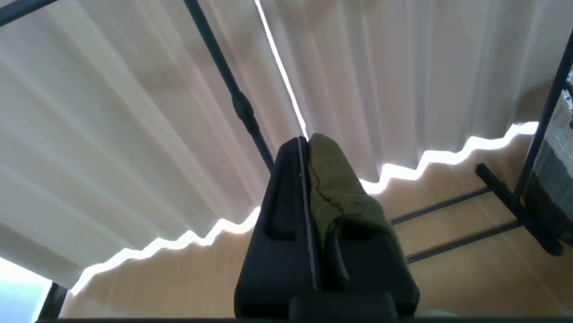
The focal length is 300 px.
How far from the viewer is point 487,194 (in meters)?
1.12

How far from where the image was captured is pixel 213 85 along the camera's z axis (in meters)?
0.86

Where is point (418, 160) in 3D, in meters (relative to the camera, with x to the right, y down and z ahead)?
(0.533, -0.005, 1.219)

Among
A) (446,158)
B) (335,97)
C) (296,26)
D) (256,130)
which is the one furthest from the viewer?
(446,158)

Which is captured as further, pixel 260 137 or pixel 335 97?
pixel 335 97

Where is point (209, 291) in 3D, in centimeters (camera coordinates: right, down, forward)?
(-30.4, 51.6, 118.9)

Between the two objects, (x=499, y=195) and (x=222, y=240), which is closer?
(x=499, y=195)

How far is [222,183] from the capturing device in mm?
1176

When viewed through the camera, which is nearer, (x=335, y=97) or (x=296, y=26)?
(x=296, y=26)

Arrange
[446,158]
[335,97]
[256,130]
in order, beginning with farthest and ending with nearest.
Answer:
[446,158], [335,97], [256,130]

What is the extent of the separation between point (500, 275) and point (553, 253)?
0.17 metres

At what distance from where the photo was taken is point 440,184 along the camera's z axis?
3.928ft

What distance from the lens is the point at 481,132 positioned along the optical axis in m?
1.18

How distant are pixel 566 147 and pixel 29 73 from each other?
1.42 metres

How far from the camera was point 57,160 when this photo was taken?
3.299ft

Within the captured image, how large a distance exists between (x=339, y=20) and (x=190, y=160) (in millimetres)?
668

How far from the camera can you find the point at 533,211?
3.298 ft

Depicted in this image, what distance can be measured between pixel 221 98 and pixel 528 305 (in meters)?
1.09

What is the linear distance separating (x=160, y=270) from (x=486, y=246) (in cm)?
128.3

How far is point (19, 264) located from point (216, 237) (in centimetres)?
78.7

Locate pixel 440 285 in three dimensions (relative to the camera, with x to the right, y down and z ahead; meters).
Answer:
(0.504, 0.405, 0.980)

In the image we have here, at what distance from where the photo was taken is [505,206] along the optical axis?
1.07 m

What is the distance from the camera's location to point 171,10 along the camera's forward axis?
71.3 centimetres
